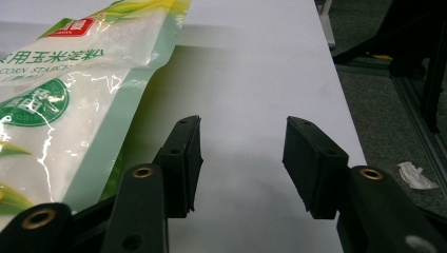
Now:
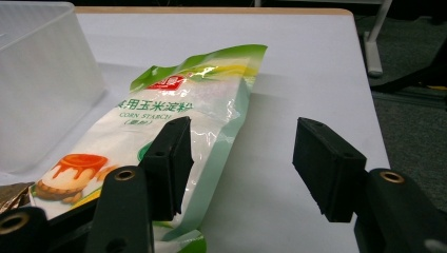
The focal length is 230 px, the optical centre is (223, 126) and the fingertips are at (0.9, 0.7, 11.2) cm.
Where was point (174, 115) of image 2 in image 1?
[76, 65]
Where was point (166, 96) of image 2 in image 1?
[69, 44]
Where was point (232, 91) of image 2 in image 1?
[154, 27]
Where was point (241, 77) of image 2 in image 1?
[168, 12]
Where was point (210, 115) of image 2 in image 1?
[124, 60]
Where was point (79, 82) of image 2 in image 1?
out of view
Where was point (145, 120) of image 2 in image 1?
[34, 74]
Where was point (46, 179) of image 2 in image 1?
out of view
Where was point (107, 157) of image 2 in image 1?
out of view
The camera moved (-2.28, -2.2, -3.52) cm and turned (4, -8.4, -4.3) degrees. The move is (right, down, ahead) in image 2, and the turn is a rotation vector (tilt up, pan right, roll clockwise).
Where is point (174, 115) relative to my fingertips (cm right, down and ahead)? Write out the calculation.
In image 1: (76, 65)
Lens distortion: small
Corrected for the turn = (76, 65) rotated by (-4, 8.4, 4.3) degrees = (125, 77)
Shift in x = 125 - 174 = -49 px
Pixels from centre = 125 - 223 = -98 px
Depth = (focal length * move right - pixels from centre * move ahead) / shift = (230 * (-2.28) - (-98) * (-3.52)) / (-49) = (-524.4 - 344.96) / (-49) = -869.36 / (-49) = 17.7 cm
Right of the camera = (x - centre x) * depth / focal length = (174 - 223) * 17.7 / 230 = -3.8 cm
Down from the camera = (y - centre y) * depth / focal length = (115 - 126) * 17.7 / 230 = -0.8 cm
From the fingertips = (right, down, depth) - fingertips = (-3.8, -0.8, 17.7) - (0.9, 0.7, 11.2) = (-4.7, -1.5, 6.5) cm
Between the fingers? no
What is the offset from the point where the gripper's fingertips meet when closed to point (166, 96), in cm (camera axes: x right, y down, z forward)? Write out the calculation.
In image 1: (69, 44)
Lens distortion: small
Corrected for the turn = (69, 44) rotated by (-4, 8.4, 4.3) degrees = (122, 58)
Shift in x = 122 - 166 = -44 px
Pixels from centre = 122 - 223 = -101 px
Depth = (focal length * move right - pixels from centre * move ahead) / shift = (230 * (-2.28) - (-101) * (-3.52)) / (-44) = (-524.4 - 355.52) / (-44) = -879.92 / (-44) = 20.0 cm
Right of the camera = (x - centre x) * depth / focal length = (166 - 223) * 20.0 / 230 = -5.0 cm
Down from the camera = (y - centre y) * depth / focal length = (96 - 126) * 20.0 / 230 = -2.6 cm
From the fingertips = (right, down, depth) - fingertips = (-5.0, -2.6, 20.0) - (0.9, 0.7, 11.2) = (-5.9, -3.3, 8.8) cm
Between the fingers? no
